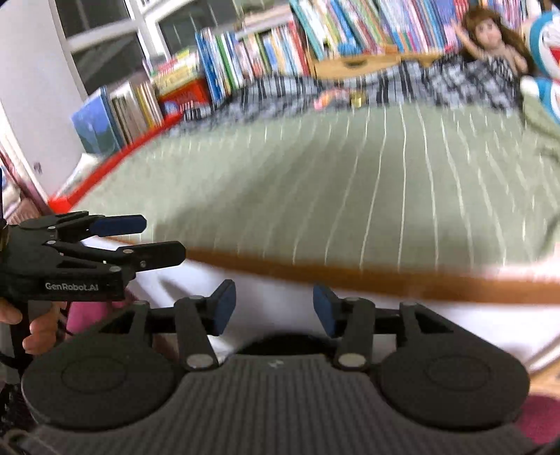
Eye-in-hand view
is the red rail at 110,164 behind the black bin at 280,342 depth-wise
Answer yes or no. -> Yes.
At what distance from the camera does the spot at 138,152 appear? -> 647 mm.
Is the spot at 406,255 at less than 280 mm from the camera? Answer yes or no. -> Yes.
between the spot at 487,292 and the spot at 271,263 which is further from camera -> The spot at 271,263.
I want to know how far the black bin at 280,342 is from the red rail at 110,164. -> 618 mm.
What's the distance to the spot at 125,222 from the camera position? -> 230 mm.
Estimate the distance from the camera to the spot at 308,320. -> 388 mm.
Let me know the depth of the spot at 467,349. -> 50 mm.
